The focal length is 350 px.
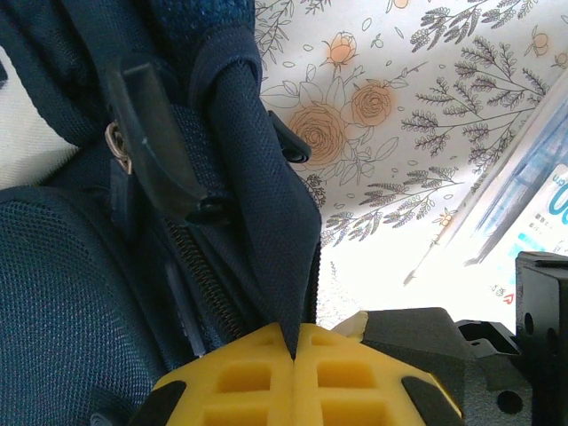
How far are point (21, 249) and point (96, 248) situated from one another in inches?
1.18

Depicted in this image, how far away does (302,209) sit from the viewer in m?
0.090

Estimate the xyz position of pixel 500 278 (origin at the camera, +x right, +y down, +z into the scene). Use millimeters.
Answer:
(160, 48, 257)

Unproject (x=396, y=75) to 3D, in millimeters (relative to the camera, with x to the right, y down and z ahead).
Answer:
(71, -89, 223)

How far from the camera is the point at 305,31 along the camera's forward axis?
0.213 meters

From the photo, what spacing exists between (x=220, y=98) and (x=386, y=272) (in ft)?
0.646

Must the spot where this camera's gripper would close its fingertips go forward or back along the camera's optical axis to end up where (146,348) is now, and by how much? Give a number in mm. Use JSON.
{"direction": "forward", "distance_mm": 37}

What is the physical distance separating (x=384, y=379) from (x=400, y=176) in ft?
0.630

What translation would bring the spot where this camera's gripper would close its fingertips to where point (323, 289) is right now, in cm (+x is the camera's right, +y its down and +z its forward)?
(2.4, 2.1, 15.6)

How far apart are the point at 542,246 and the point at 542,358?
19.6 cm

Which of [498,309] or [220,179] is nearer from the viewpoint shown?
[220,179]

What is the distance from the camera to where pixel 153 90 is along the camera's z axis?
8.4 cm

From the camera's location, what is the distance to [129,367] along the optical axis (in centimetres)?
13.3

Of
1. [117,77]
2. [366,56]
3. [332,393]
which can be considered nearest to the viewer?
[332,393]

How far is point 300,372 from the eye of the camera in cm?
6.6

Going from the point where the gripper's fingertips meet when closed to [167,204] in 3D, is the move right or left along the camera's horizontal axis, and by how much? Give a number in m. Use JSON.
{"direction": "left", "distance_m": 0.031}

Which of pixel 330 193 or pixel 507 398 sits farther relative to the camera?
pixel 330 193

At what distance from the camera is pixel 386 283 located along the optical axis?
0.829 feet

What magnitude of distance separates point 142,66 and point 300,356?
7.8 cm

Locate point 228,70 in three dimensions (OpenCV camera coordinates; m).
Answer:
(-0.016, -0.038, 0.092)

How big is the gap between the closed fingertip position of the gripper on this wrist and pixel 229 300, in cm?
2.4

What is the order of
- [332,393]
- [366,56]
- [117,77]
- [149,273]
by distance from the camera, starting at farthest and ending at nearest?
[366,56], [149,273], [117,77], [332,393]

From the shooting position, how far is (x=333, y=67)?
0.717 ft

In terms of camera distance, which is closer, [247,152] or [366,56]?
[247,152]

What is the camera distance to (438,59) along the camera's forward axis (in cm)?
22.3

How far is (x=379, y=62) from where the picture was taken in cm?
22.0

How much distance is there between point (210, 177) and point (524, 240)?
0.255m
